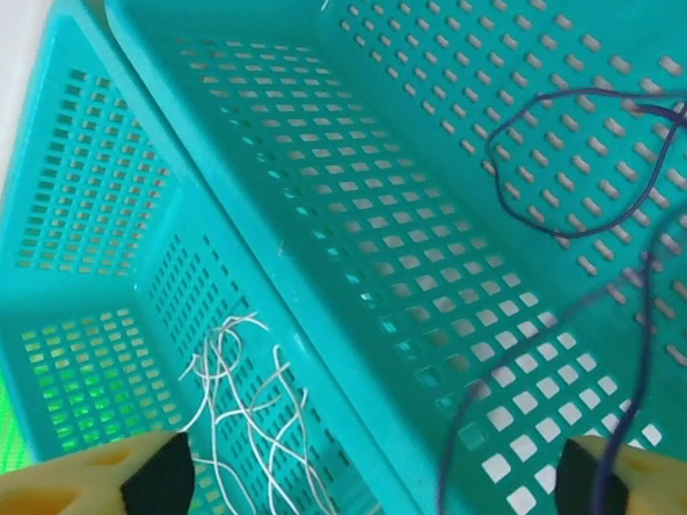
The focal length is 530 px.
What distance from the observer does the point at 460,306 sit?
0.615 feet

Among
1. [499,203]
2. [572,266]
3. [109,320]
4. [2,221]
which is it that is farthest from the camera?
[109,320]

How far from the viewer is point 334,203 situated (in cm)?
20.2

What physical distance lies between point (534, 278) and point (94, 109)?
284 mm

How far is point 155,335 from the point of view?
0.429 meters

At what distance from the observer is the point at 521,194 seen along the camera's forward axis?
8.90 inches

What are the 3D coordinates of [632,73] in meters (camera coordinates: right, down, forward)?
(0.109, -0.069, 0.195)

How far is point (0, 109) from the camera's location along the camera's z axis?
1.093ft

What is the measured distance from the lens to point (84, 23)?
0.272 m

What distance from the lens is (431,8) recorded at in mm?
255

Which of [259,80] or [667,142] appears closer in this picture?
[667,142]

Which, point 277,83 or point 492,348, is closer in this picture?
point 492,348

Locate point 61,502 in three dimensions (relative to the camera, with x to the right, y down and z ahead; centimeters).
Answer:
(-3.8, 3.3, 7.3)

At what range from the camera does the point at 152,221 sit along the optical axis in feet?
1.362

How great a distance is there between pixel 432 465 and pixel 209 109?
158 millimetres

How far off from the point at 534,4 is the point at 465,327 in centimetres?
14.1

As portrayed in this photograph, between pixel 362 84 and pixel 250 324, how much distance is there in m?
0.168

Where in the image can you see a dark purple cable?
(667, 114)
